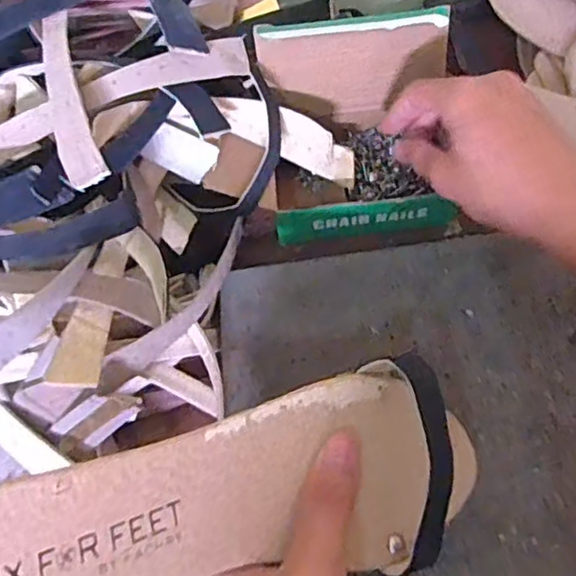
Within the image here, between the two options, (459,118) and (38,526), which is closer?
(38,526)

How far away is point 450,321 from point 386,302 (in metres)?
0.040

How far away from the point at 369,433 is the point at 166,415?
0.132 m

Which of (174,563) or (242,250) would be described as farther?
(242,250)

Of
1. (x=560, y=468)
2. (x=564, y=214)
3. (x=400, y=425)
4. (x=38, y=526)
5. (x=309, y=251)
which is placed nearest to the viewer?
(x=38, y=526)

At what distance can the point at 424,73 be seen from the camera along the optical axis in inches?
14.78

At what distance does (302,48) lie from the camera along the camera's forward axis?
14.25 inches

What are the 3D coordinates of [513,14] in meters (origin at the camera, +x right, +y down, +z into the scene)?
(0.164, -0.197, 0.408)

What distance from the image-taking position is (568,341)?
0.368m

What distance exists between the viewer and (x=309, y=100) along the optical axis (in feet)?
1.264

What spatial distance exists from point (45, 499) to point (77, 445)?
0.114 metres

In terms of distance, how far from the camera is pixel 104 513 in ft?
0.792

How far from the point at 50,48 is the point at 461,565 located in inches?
13.09

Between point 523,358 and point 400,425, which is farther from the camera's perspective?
point 523,358

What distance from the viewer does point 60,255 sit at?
0.321m

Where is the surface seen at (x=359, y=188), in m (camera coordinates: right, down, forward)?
(0.048, -0.067, 0.408)

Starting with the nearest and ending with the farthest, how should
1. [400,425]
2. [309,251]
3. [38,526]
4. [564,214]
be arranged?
[38,526]
[564,214]
[400,425]
[309,251]

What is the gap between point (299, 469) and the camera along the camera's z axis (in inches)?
11.11

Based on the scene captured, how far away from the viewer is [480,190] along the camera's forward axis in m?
0.303

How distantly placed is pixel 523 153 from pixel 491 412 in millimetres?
151

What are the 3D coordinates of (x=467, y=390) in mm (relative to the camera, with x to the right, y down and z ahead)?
(104, 57, 362)

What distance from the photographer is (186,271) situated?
406 mm

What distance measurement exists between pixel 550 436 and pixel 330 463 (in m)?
0.146
